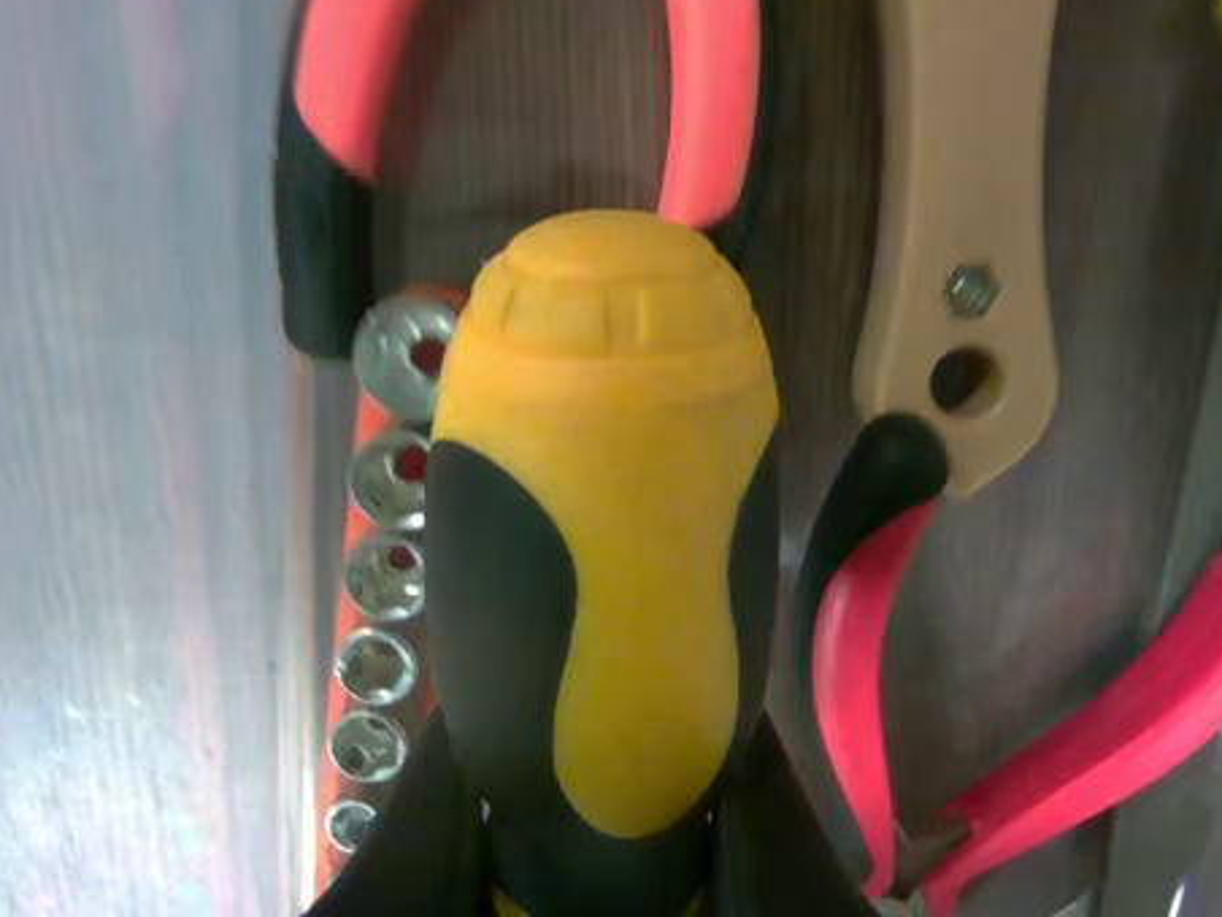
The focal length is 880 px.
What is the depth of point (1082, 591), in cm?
15.0
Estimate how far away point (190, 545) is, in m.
0.145
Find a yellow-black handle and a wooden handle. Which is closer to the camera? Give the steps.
Yellow-black handle: pixel (604, 542), depth ≈ 6.5 cm
Wooden handle: pixel (958, 358), depth ≈ 12.8 cm
Compare the depths: 6.5 < 12.8
Answer: yellow-black handle
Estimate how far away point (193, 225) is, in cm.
13.6
